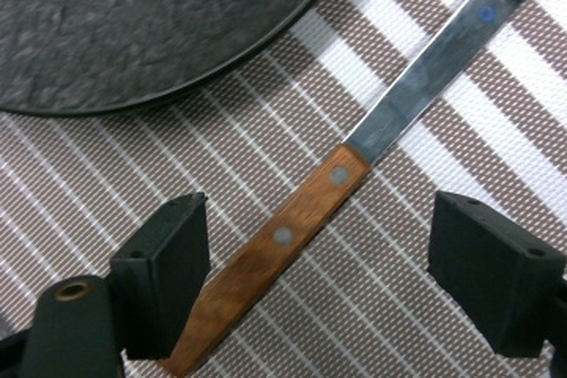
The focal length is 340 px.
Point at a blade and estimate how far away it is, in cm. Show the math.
Pixel: (478, 21)
Endpoints: (417, 57), (448, 84)
Size in the image = √((448 - 417)² + (84 - 57)²) = 41 px
Actual size ≈ 1.5 cm
Depth = focal length · actual size / size in the image = 340 · 1.5 / 41 = 12.4 cm
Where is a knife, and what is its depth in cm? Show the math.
Pixel: (240, 284)
Endpoints: (321, 164), (351, 191)
Size in the image = √((351 - 321)² + (191 - 164)²) = 40 px
Actual size ≈ 1.4 cm
Depth = focal length · actual size / size in the image = 340 · 1.4 / 40 = 11.9 cm
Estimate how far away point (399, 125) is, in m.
0.125
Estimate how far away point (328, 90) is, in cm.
12.8
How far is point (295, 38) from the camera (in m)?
0.130
